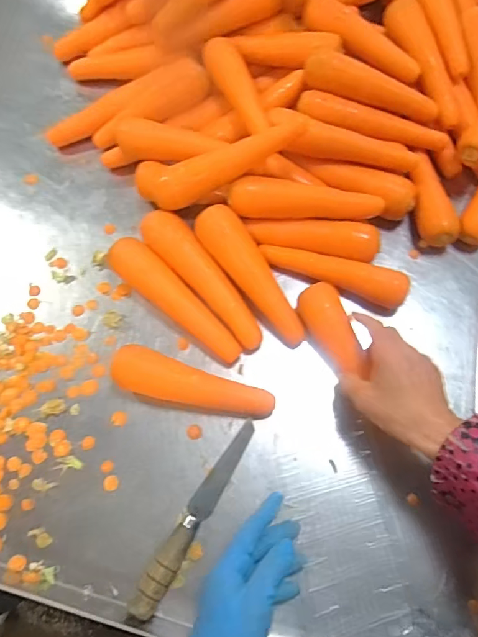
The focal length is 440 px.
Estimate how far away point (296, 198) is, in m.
0.526
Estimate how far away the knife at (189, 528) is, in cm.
44.6
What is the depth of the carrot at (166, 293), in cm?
51.9
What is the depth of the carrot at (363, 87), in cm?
58.4
